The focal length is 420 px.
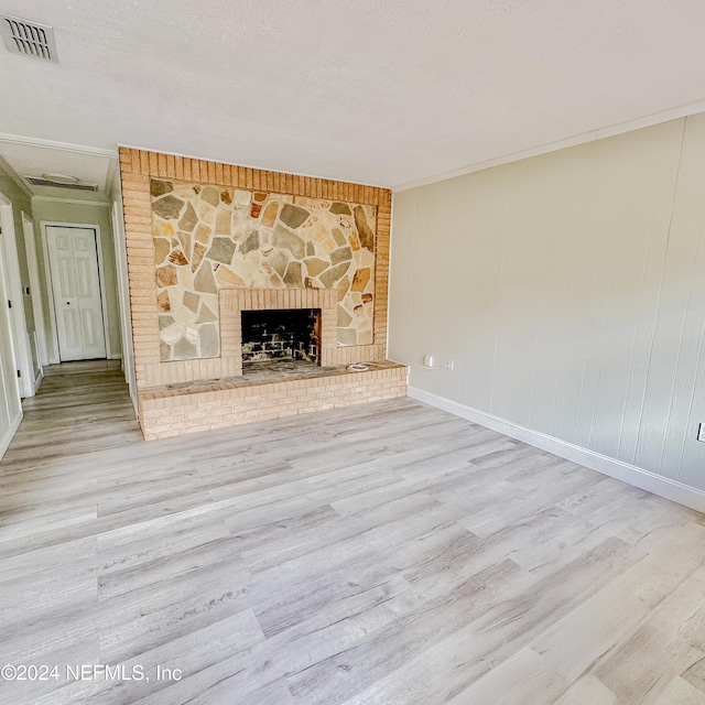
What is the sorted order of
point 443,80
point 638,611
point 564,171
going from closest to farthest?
point 638,611 → point 443,80 → point 564,171

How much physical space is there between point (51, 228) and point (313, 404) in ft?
15.2

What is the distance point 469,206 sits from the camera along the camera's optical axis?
3.81 metres

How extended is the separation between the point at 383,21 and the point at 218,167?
2.48m

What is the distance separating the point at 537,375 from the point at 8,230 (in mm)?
5059

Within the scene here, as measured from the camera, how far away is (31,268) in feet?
17.5

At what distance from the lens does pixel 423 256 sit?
4391 mm

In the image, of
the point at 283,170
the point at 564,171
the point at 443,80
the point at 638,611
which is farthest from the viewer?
the point at 283,170

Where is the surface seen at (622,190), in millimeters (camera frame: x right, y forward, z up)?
(1758, 2727, 1056)

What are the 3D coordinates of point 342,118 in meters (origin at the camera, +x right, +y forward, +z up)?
(-0.07, 2.61, 1.45)

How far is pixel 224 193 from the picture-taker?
12.5ft

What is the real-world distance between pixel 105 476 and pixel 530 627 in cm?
262

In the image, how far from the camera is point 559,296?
3141 millimetres

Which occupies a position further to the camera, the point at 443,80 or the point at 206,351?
the point at 206,351

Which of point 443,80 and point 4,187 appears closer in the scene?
point 443,80

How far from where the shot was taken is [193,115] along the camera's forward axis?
259 centimetres

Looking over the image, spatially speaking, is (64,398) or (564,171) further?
(64,398)

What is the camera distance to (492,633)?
64.1 inches

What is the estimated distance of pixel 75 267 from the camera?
599cm

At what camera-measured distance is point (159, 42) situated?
5.88 ft

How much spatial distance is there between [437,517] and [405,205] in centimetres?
335

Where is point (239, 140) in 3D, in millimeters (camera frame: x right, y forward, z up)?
(-828, 3076, 1555)

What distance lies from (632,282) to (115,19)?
306cm
